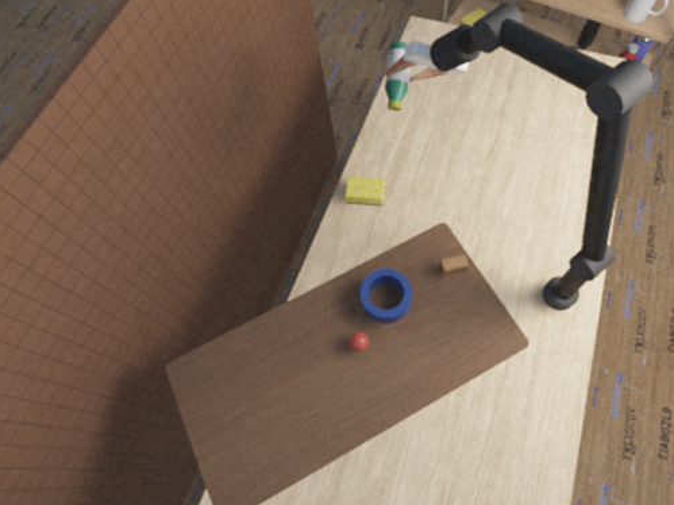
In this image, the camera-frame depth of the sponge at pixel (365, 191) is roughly 45.1 inches.
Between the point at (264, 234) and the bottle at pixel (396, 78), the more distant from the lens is the point at (264, 234).
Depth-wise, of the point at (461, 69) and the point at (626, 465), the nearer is the point at (461, 69).
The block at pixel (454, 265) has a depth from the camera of 41.2 inches.
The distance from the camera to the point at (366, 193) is 45.0 inches.
